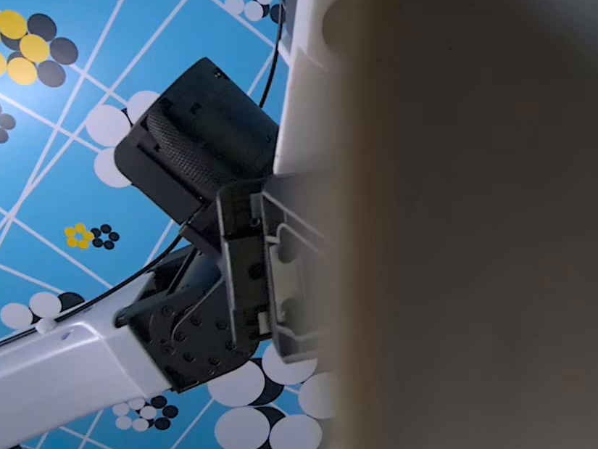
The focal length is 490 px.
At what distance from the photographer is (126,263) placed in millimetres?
747

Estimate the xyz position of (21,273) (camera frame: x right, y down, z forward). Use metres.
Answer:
(-0.348, 0.056, 0.767)

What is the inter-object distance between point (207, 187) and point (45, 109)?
1.589ft

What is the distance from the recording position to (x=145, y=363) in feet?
1.046

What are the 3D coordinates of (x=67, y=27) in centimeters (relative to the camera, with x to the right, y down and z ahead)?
(-25.6, -21.6, 63.7)

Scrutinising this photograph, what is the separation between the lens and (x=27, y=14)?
0.637 meters

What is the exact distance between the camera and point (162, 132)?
27.3cm

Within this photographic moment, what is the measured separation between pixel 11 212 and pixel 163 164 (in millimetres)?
531

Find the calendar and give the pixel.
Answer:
(531,244)

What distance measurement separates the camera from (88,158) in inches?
27.36

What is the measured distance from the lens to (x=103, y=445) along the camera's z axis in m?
0.844

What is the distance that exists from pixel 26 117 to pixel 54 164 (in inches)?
2.33

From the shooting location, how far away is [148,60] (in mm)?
640

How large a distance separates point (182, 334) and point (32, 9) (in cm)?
49.2

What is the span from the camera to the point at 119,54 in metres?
0.641
